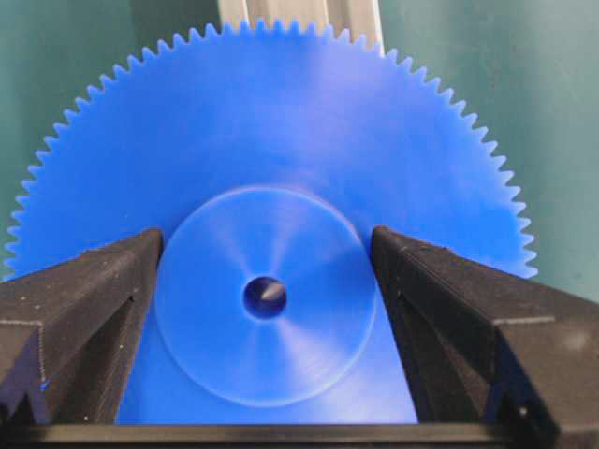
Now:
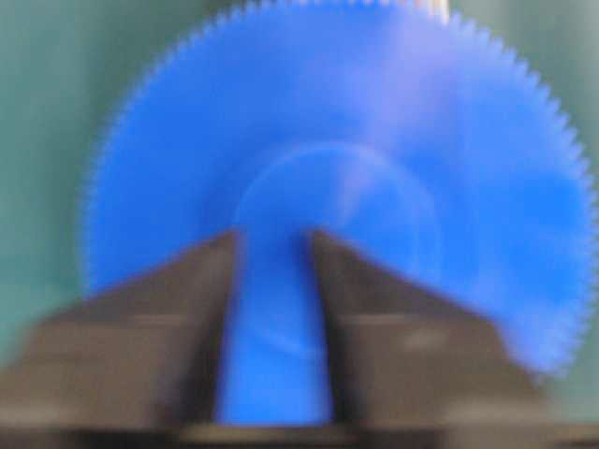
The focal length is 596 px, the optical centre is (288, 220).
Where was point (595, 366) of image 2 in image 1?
moved
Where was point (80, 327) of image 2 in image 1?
on the gripper
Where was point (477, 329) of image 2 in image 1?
on the gripper
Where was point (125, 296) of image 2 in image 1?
on the gripper
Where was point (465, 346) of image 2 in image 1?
on the gripper
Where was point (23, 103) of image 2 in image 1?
out of view
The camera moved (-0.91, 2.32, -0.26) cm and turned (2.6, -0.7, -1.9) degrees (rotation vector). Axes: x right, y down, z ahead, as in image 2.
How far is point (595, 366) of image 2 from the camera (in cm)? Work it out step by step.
Match in image 1: it moved, so can't triangulate
Depth by eye ≈ 9.0 cm
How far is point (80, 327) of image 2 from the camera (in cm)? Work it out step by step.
Match in image 1: it moves with the camera, so can't triangulate
Depth by eye ≈ 10.7 cm
